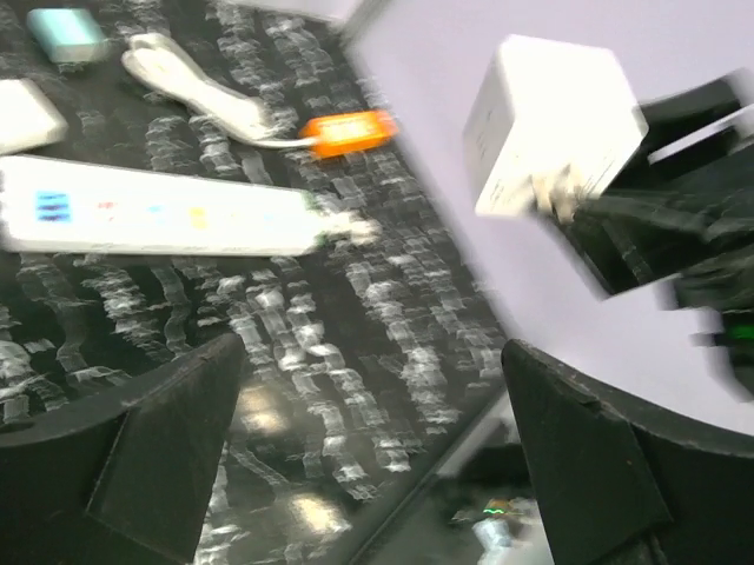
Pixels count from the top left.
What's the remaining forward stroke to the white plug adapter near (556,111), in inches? 4.0 inches
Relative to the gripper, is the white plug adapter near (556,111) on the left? No
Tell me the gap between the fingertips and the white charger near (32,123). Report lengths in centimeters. 43.5 centimeters
